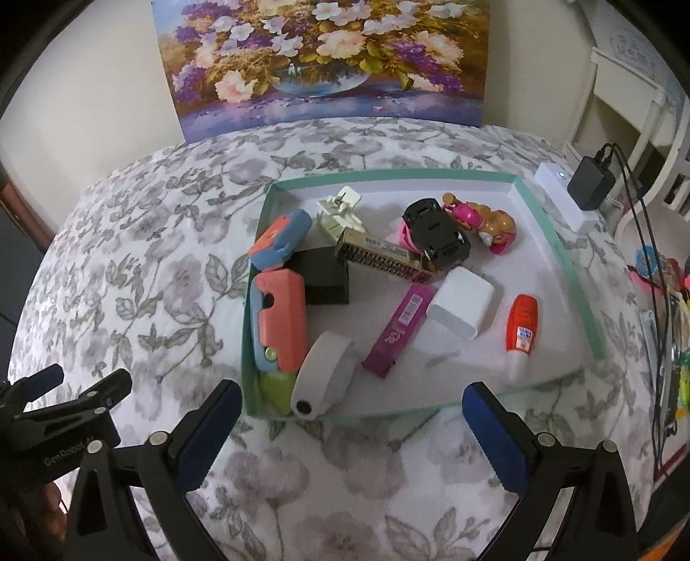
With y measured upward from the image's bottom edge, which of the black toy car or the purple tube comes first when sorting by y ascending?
The purple tube.
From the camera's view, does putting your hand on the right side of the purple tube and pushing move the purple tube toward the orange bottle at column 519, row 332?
No.
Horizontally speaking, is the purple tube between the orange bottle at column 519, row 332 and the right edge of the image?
No.
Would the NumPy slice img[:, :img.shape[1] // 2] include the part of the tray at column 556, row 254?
No.
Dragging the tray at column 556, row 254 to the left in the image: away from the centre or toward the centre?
Toward the centre.
